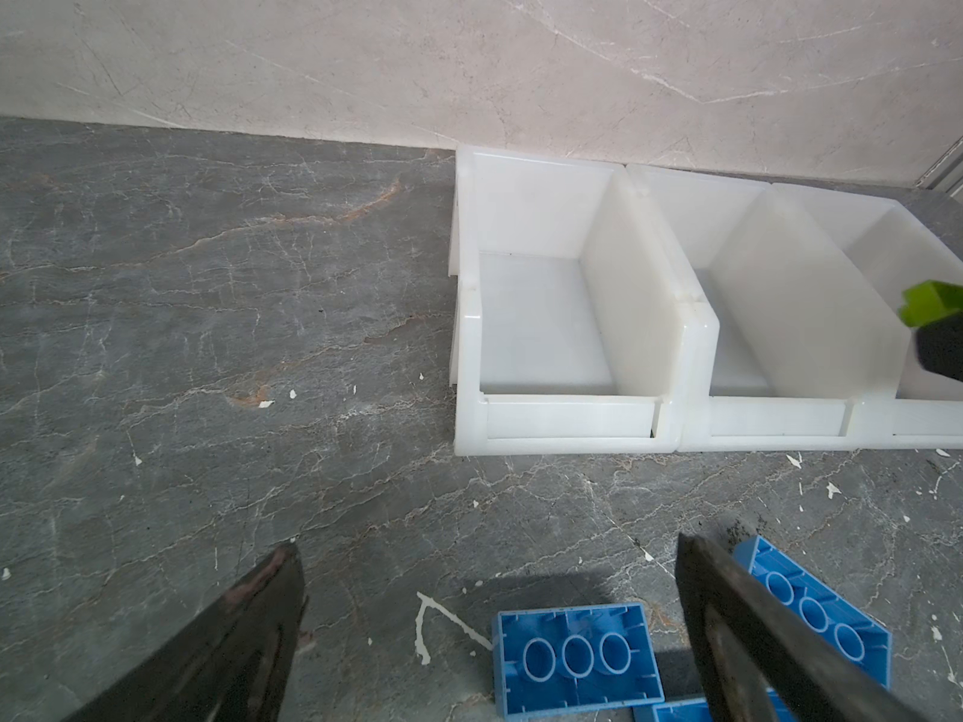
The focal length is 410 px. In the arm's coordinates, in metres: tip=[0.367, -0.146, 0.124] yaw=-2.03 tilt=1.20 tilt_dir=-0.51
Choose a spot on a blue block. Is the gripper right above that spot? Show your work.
Blue block: pixel (859, 638)
Where the gripper would land: (456, 648)
Error right in the picture ≈ 0.182 m
Error up in the picture ≈ 0.003 m
Picture right, in the arm's axes = (cos(yaw), sin(yaw)) = (cos(-2.03), sin(-2.03)) = (-0.443, -0.896)
Picture up, in the arm's axes = (-sin(yaw), cos(yaw)) = (0.896, -0.443)
Move = error right × picture right + error up × picture up = 0.182 × (-0.443, -0.896) + 0.003 × (0.896, -0.443) = (-0.078, -0.164) m
New position = tip + move = (0.367, -0.146) + (-0.078, -0.164) = (0.289, -0.310) m
Distance to move = √((-0.078)² + (-0.164)²) = 0.182 m
Lined up (within 0.02 m)? 0.182 ≥ 0.02, so no
